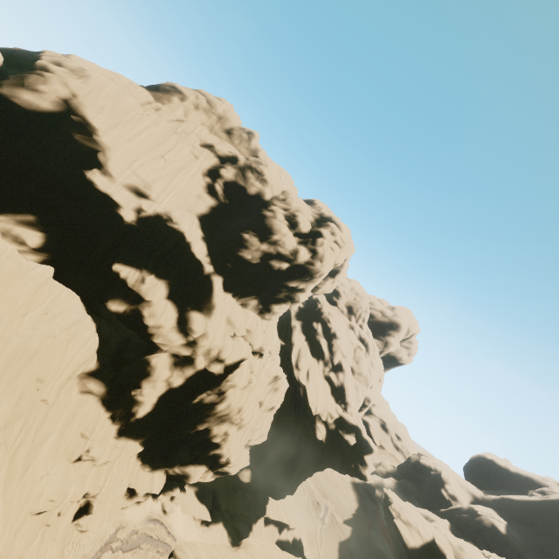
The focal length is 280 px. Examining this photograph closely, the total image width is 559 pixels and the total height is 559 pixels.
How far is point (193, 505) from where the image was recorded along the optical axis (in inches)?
1321

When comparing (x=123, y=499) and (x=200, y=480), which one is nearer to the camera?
(x=123, y=499)

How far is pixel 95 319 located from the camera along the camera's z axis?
25.0 metres

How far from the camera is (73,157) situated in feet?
81.1

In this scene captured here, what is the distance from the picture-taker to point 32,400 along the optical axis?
17.5 metres

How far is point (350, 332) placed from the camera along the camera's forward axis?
57.6 m

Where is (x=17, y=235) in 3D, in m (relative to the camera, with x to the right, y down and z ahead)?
(-21.69, -3.64, 23.09)

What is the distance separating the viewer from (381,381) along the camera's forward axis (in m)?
59.3

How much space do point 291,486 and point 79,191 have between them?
47037mm

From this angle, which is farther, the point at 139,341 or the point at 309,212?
the point at 309,212

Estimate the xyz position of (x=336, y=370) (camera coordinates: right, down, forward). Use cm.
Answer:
(1023, 1632, 4997)

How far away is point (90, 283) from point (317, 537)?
61.7m

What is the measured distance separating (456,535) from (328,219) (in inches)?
2660

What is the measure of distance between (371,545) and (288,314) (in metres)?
51.1

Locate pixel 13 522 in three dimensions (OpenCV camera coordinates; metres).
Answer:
(-13.40, 12.25, 14.08)

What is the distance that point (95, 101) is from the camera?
24.8 metres

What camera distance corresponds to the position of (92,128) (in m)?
24.2

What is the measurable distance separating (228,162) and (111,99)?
1333 cm

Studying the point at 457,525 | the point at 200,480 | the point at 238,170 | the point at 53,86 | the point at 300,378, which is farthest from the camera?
the point at 457,525

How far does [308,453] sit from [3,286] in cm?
4300

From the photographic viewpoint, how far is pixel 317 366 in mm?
48500

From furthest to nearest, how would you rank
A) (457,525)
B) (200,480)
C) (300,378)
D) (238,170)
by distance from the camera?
(457,525)
(300,378)
(238,170)
(200,480)
